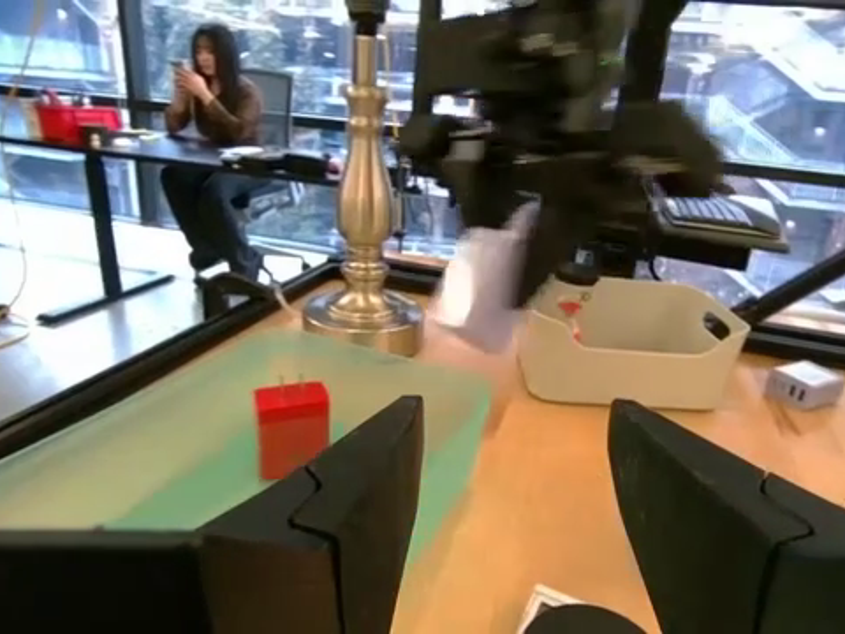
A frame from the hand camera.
Increasing the gripper's distance from the red block @ (293, 405) requires a lateral move to the right.
direction to move the green tray @ (148, 467) to reach the red block @ (293, 405), left or right: right
best vertical move in the frame to get closer to the green tray @ (148, 467): down
